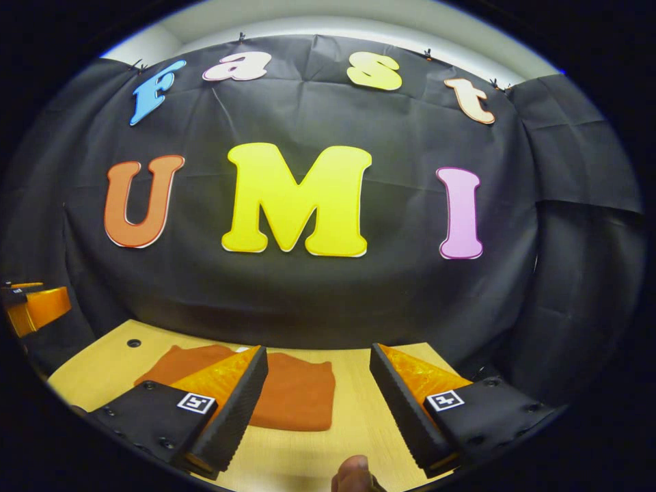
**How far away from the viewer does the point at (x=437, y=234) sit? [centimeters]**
51.8 centimeters, roughly.

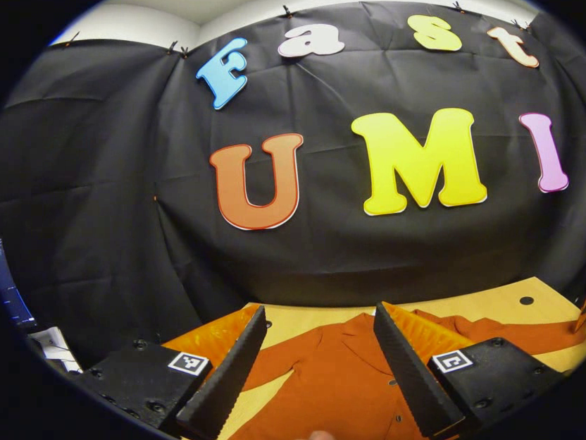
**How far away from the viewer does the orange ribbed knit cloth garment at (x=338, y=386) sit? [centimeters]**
32.3 centimeters, roughly.

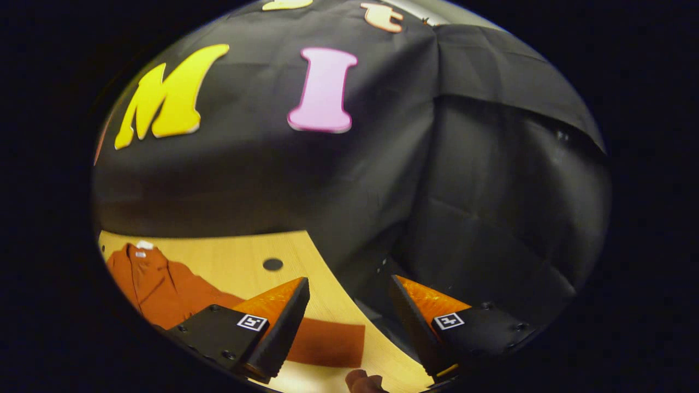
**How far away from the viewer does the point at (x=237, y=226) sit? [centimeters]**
48.2 centimeters, roughly.

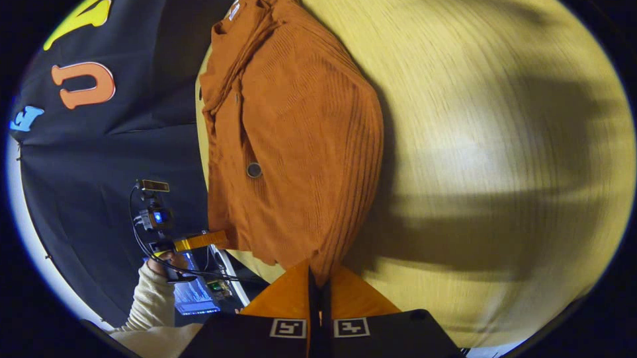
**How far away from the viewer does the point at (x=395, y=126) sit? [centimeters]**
12.7 centimeters, roughly.

